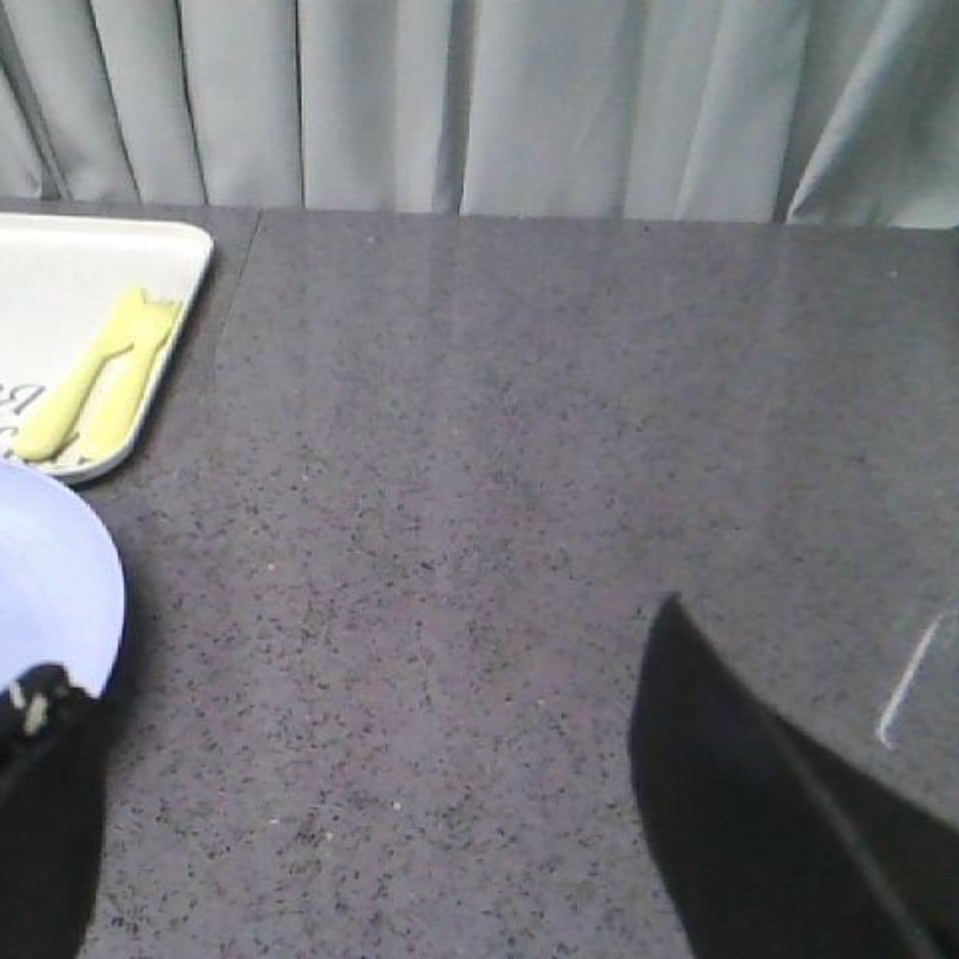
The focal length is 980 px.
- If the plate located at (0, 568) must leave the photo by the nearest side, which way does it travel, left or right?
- left
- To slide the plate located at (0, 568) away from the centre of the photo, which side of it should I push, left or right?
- right
